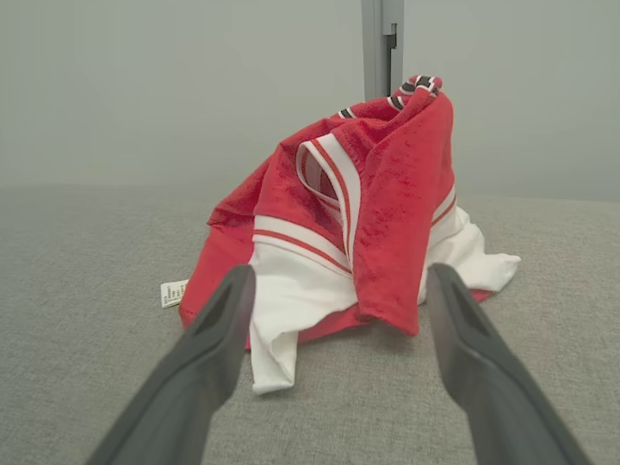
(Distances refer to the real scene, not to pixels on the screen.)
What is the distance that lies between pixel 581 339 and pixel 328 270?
0.145 meters

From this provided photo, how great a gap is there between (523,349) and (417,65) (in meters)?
0.521

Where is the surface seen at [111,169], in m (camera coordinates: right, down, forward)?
(-0.418, -0.134, 0.918)

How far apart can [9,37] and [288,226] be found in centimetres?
87.8

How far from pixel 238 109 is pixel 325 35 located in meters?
0.203

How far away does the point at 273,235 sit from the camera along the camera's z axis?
25.3 centimetres

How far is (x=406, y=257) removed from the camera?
213 mm

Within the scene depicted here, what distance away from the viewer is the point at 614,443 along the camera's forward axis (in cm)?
17.1

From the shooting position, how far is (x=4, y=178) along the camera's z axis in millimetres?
1025

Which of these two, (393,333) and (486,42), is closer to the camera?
(393,333)

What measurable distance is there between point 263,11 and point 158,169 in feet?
1.259

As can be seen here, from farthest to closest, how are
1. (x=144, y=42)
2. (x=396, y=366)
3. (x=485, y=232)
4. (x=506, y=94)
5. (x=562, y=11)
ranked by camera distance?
(x=144, y=42)
(x=506, y=94)
(x=562, y=11)
(x=485, y=232)
(x=396, y=366)

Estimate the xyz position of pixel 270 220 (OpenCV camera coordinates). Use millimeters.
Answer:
(-23, -7, 255)

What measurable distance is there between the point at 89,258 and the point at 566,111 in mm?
631

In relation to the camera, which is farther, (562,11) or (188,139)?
(188,139)

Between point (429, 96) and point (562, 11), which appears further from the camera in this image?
point (562, 11)

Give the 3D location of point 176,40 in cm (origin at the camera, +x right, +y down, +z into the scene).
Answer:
(-22.8, -32.8, 73.7)

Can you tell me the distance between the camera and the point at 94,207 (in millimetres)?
456

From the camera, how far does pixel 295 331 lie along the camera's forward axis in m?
0.217

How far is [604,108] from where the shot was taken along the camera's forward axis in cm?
57.5

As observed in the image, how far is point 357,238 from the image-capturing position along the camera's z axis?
0.754ft

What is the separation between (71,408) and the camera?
0.720ft

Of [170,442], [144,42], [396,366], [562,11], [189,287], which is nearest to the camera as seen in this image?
[170,442]
